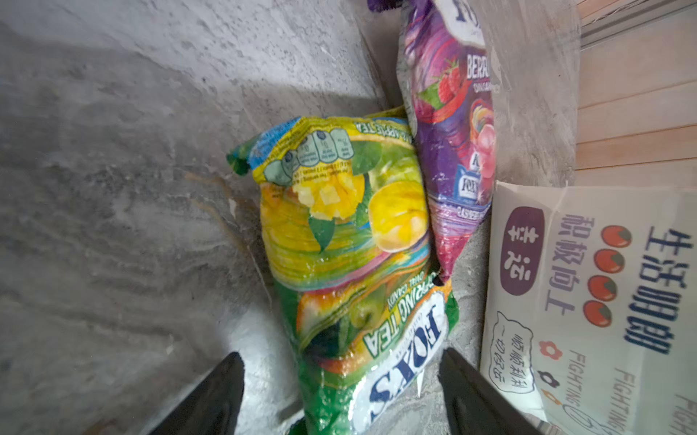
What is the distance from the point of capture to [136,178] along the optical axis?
0.082 m

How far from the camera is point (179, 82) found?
87 mm

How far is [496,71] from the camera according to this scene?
248mm

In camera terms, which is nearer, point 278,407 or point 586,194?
point 278,407

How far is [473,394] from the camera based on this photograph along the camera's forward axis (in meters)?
0.071

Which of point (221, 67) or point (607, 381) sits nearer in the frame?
point (221, 67)

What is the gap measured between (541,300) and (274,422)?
0.686ft

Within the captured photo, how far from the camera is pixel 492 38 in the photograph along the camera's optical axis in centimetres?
23.9

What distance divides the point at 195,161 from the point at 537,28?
437mm

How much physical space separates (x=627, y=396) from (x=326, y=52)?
270mm

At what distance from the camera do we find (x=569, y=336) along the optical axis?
0.178 metres

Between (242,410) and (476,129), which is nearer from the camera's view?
(242,410)

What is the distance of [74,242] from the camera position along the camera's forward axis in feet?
0.241

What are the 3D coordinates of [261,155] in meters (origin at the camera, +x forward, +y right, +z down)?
(0.081, -0.027, -0.021)

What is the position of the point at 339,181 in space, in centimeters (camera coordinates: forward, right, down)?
(9.3, -0.1, -1.4)

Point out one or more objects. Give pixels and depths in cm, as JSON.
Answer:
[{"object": "yellow-green pouch", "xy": [339, 211], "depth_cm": 9.2}, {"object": "purple pouch", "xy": [453, 131], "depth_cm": 12.0}]

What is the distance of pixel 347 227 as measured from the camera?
9.4 cm

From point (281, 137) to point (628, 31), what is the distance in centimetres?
75.0
